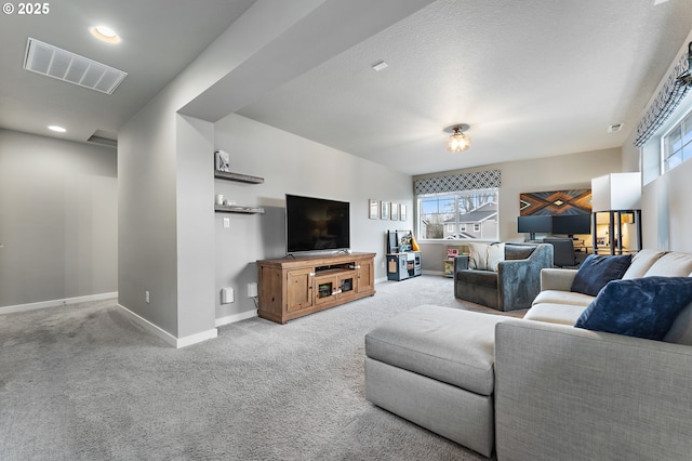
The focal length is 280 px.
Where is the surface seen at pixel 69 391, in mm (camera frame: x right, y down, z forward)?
(-1804, 1049, 1853)

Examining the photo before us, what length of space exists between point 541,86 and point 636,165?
2.40 m

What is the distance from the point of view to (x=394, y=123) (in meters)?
3.81

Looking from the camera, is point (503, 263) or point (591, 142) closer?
point (503, 263)

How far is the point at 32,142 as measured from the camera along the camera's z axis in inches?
153

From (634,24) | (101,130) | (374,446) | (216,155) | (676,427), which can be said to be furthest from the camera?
(101,130)

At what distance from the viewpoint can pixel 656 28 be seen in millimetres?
2002

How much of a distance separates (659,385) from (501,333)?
45 cm

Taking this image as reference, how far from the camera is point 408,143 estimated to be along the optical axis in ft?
15.3

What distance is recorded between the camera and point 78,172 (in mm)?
4250

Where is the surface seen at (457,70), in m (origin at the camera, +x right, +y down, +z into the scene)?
(1.00, -1.43, 2.54)

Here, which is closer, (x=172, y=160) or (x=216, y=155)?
(x=172, y=160)

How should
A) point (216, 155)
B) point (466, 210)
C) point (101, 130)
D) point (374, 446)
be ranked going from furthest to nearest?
point (466, 210) > point (101, 130) > point (216, 155) > point (374, 446)

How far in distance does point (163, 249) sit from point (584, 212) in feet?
21.5

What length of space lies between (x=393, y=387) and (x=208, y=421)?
1019mm

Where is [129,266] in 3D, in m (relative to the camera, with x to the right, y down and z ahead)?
(-2.62, 0.44, 3.43)

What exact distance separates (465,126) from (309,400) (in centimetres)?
372

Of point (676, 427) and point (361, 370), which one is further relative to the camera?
point (361, 370)

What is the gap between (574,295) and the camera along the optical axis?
7.77 feet

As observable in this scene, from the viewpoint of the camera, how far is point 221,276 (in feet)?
10.6

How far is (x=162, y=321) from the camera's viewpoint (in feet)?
9.09

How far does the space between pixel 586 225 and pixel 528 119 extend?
2558 millimetres

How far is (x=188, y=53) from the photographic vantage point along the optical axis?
88.3 inches
